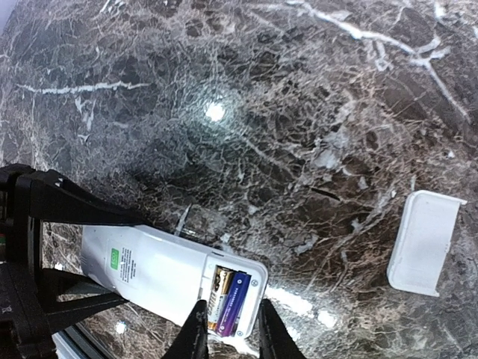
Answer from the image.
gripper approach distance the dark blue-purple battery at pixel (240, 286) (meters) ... 0.04
